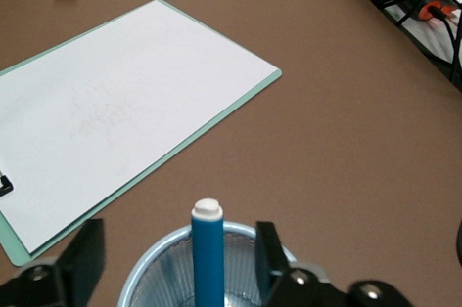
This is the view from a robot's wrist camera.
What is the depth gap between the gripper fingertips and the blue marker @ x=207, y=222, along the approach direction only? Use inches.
0.2 inches
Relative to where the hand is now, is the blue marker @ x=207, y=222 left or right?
Right
